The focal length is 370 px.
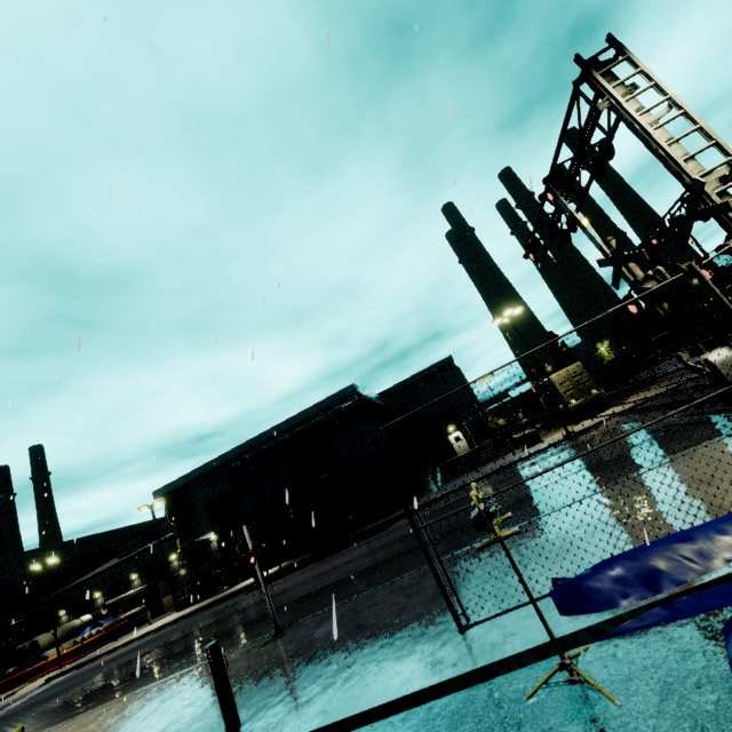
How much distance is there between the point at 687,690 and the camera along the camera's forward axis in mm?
2852

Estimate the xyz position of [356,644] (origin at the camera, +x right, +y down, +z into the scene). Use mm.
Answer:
(-171, 4890, 6426)

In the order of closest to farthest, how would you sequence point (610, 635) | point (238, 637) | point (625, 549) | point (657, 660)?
point (657, 660) → point (610, 635) → point (625, 549) → point (238, 637)

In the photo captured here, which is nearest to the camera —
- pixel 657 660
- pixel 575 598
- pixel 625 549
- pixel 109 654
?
pixel 657 660

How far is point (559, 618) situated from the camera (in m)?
4.31

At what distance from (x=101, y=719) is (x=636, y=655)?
13.0m

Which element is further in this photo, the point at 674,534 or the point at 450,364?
the point at 450,364

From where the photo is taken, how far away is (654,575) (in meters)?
4.03

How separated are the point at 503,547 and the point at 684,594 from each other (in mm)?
1883

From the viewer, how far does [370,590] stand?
934 cm

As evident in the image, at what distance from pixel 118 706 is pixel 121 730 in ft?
10.0

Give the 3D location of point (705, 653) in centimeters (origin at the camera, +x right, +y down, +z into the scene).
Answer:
(287, 243, 310)

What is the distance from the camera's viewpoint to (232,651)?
9984mm

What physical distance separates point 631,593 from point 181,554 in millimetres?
37967

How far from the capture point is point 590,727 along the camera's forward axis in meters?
2.93

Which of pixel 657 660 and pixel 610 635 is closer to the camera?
pixel 657 660

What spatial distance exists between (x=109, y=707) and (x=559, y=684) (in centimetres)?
1336

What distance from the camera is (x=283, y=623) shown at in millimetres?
11617

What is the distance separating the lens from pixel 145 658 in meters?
18.0

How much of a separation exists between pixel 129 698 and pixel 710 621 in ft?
45.9

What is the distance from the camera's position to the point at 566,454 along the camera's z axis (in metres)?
17.8

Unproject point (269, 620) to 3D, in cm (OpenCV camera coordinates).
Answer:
(-345, 908, 1306)

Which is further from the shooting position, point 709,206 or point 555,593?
point 709,206
